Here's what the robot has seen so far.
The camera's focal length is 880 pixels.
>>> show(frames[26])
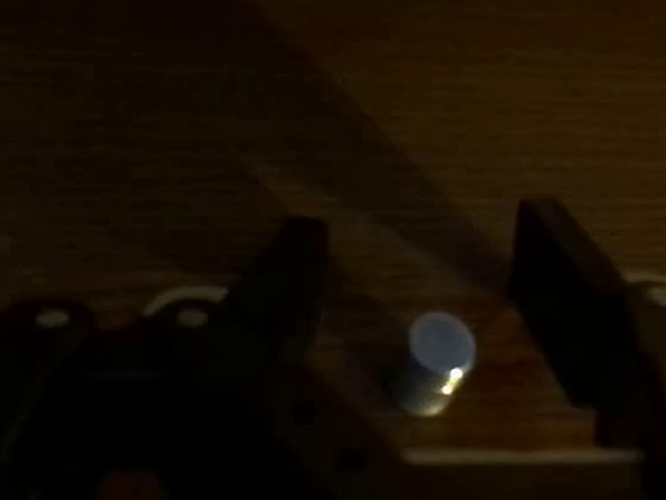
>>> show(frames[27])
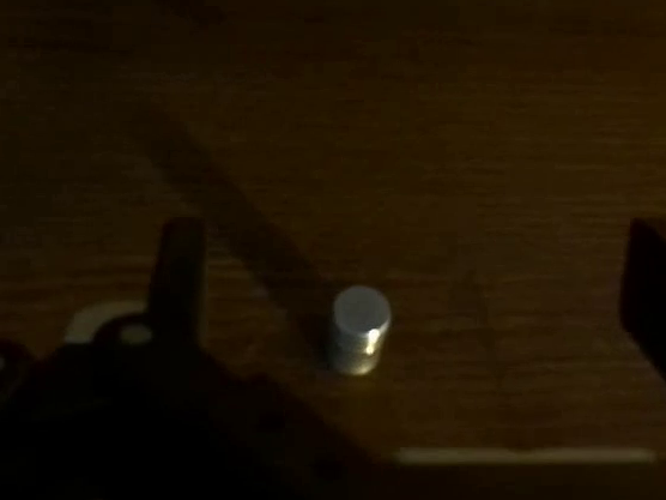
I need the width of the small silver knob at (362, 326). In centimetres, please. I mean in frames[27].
That'd be about 1.2cm.
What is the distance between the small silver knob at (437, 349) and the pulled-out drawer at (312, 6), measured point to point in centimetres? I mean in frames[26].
My estimate is 10.5cm.
